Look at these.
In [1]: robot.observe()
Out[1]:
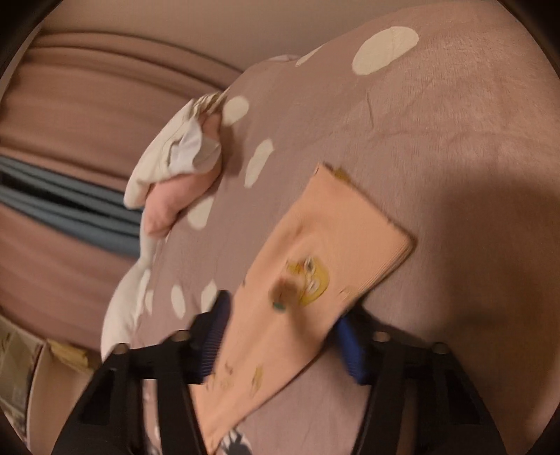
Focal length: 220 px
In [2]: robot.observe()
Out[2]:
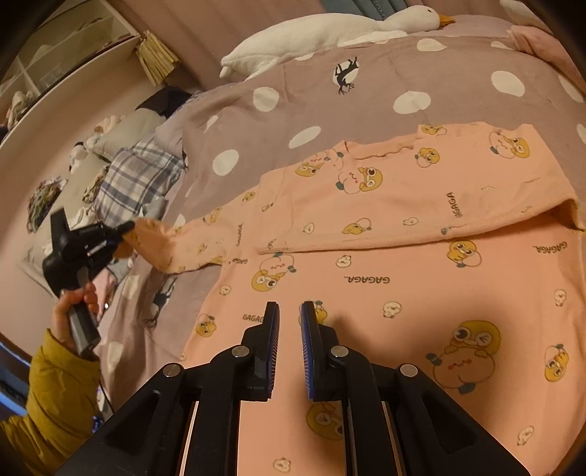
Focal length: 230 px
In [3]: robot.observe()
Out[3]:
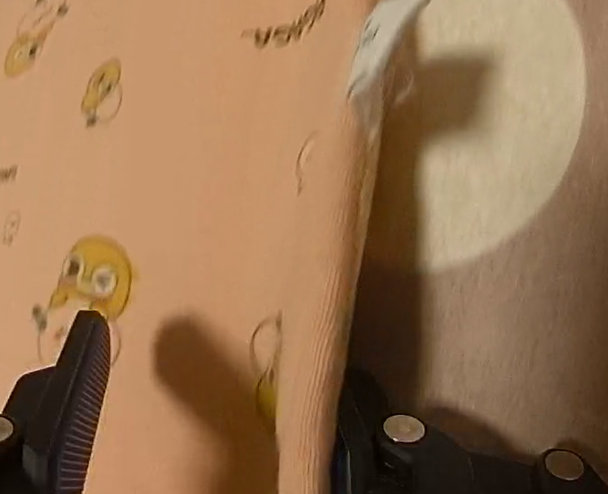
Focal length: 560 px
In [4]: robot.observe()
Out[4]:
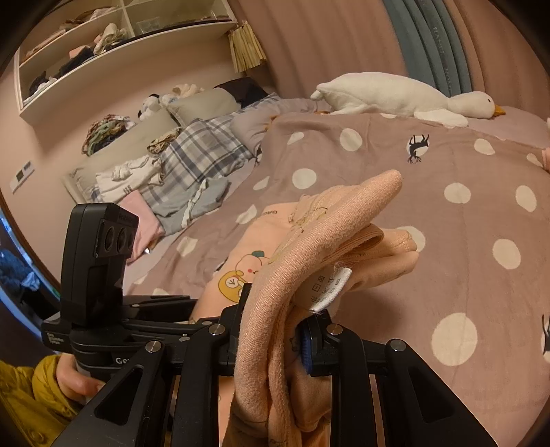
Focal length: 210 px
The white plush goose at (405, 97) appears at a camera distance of 0.508 meters.
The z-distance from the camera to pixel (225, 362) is 0.072 meters.
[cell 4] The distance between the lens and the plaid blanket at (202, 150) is 0.793 meters.
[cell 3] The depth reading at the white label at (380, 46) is 0.099 meters.
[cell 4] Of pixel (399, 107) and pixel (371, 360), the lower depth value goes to pixel (371, 360).
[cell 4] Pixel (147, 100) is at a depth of 0.905 meters.
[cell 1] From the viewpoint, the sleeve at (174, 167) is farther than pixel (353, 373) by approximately 0.219 meters.
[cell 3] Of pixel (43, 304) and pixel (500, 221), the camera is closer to pixel (500, 221).
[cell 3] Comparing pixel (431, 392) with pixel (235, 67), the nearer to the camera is pixel (431, 392).
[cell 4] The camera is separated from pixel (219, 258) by 0.443 meters.
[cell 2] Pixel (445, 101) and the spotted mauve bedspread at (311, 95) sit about 0.270 meters from each other.
